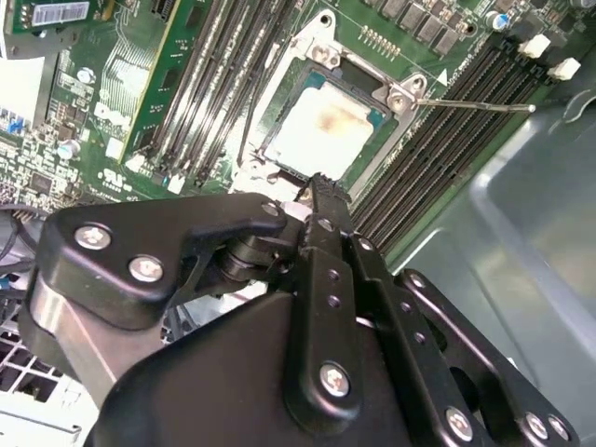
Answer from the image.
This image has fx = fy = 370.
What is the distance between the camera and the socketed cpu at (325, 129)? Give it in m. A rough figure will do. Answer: Around 0.19 metres.
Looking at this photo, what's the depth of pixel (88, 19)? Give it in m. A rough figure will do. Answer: Around 0.15 metres.
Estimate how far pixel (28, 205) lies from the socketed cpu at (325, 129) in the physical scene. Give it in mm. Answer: Around 192 millimetres.
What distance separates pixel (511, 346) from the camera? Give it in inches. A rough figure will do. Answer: Around 6 inches.
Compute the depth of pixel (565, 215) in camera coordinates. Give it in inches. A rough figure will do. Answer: Around 6 inches.
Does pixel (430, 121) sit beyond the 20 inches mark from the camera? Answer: No.
